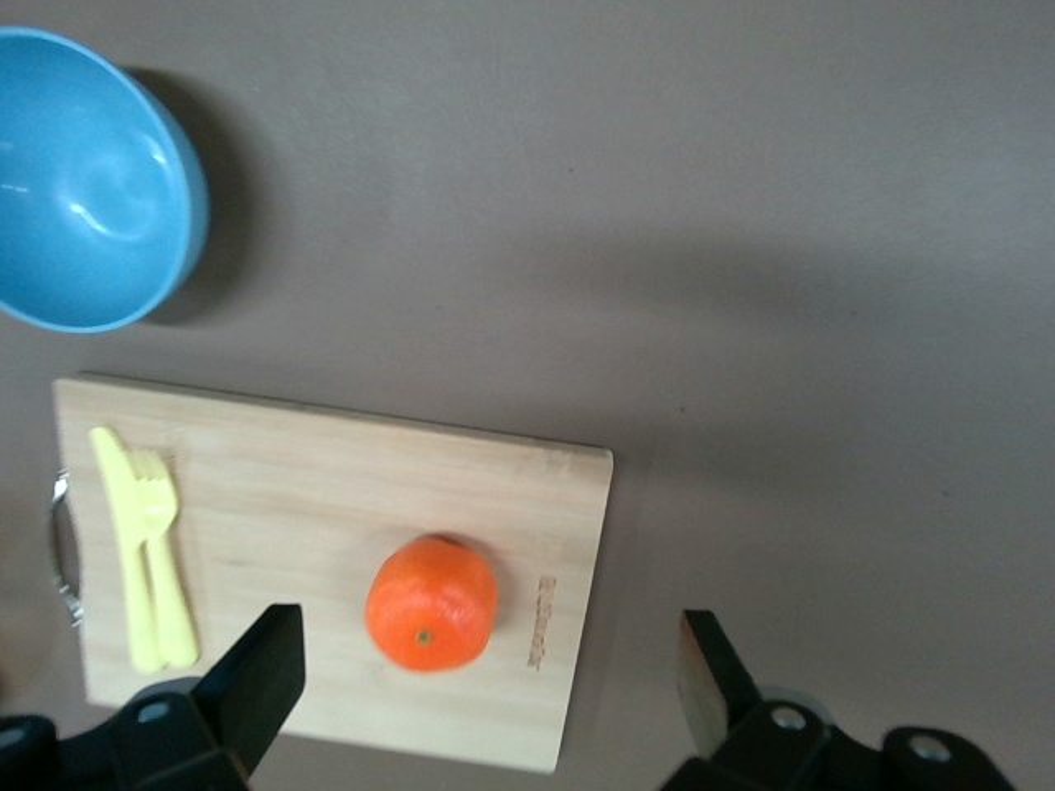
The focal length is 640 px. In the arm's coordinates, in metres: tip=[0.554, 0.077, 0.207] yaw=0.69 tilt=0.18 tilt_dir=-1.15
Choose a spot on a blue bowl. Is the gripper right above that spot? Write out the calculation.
Blue bowl: at (104, 196)
Going straight down, the gripper lands at: (532, 410)
Gap right in the picture ~ -0.227 m
Gap up in the picture ~ 0.124 m
Picture right, in the arm's axes = (cos(yaw), sin(yaw)) = (cos(0.69), sin(0.69)) = (0.771, 0.637)
Picture up, in the arm's axes = (-sin(yaw), cos(yaw)) = (-0.637, 0.771)
Move = gap right * picture right + gap up * picture up = -0.227 * (0.771, 0.637) + 0.124 * (-0.637, 0.771) = (-0.254, -0.049) m
New position = tip + move = (0.554, 0.077) + (-0.254, -0.049) = (0.300, 0.028) m
Length of the move = sqrt((-0.254)**2 + (-0.049)**2) = 0.259 m
Lined up (within 0.02 m)? 0.259 >= 0.02, so no
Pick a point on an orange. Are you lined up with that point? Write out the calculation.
Orange: at (434, 592)
Going straight down, the gripper lands at: (532, 410)
Gap right in the picture ~ -0.052 m
Gap up in the picture ~ -0.083 m
Picture right, in the arm's axes = (cos(yaw), sin(yaw)) = (cos(0.69), sin(0.69)) = (0.771, 0.637)
Picture up, in the arm's axes = (-sin(yaw), cos(yaw)) = (-0.637, 0.771)
Move = gap right * picture right + gap up * picture up = -0.052 * (0.771, 0.637) + (-0.083) * (-0.637, 0.771) = (0.013, -0.097) m
New position = tip + move = (0.554, 0.077) + (0.013, -0.097) = (0.567, -0.020) m
Length of the move = sqrt(0.013**2 + (-0.097)**2) = 0.098 m
Lined up (within 0.02 m)? 0.098 >= 0.02, so no
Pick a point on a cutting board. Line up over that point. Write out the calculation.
Cutting board: at (302, 495)
Going straight down, the gripper lands at: (532, 410)
Gap right in the picture ~ -0.139 m
Gap up in the picture ~ -0.050 m
Picture right, in the arm's axes = (cos(yaw), sin(yaw)) = (cos(0.69), sin(0.69)) = (0.771, 0.637)
Picture up, in the arm's axes = (-sin(yaw), cos(yaw)) = (-0.637, 0.771)
Move = gap right * picture right + gap up * picture up = -0.139 * (0.771, 0.637) + (-0.050) * (-0.637, 0.771) = (-0.075, -0.127) m
New position = tip + move = (0.554, 0.077) + (-0.075, -0.127) = (0.479, -0.050) m
Length of the move = sqrt((-0.075)**2 + (-0.127)**2) = 0.147 m
Lined up to begin with (within 0.02 m)? 0.147 >= 0.02, so no
